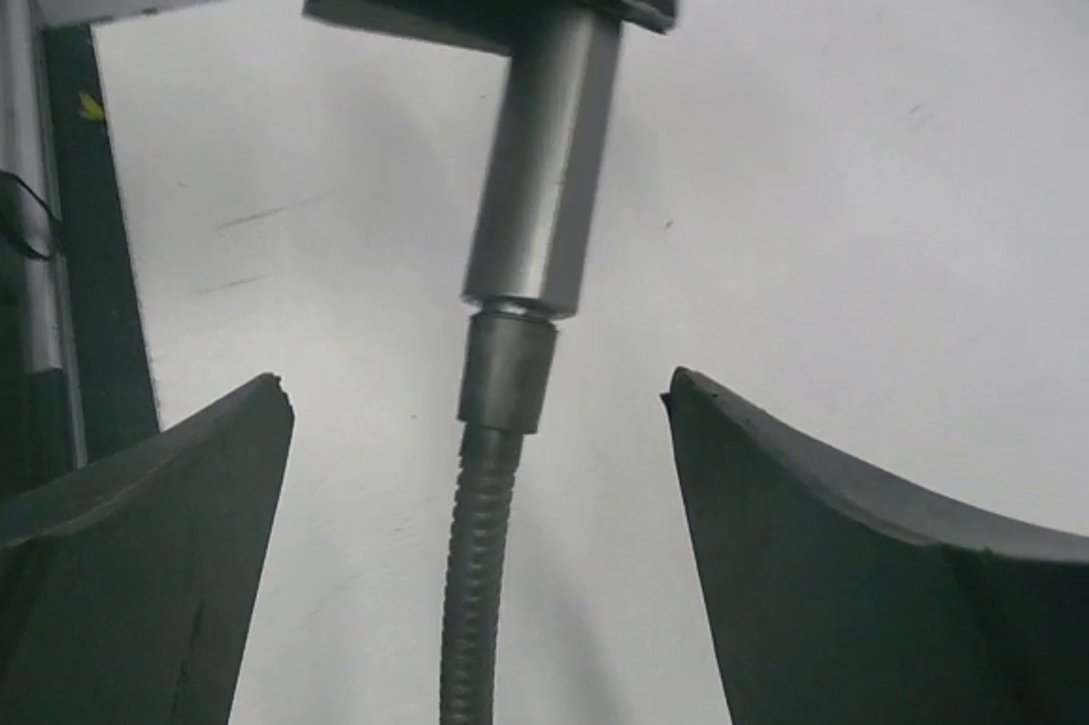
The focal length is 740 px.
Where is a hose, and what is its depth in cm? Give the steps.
Position in the image: (491, 454)
Edge pixels: (445, 584), (502, 590)
Size in the image = sqrt((502 - 445)^2 + (590 - 584)^2) = 57 px
Actual size ≈ 1.3 cm
Distance from the camera = focal length * actual size / size in the image = 740 * 1.3 / 57 = 16.9 cm
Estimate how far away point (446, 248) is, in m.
0.38
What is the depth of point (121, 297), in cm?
35.8
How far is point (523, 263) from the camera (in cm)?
17.3
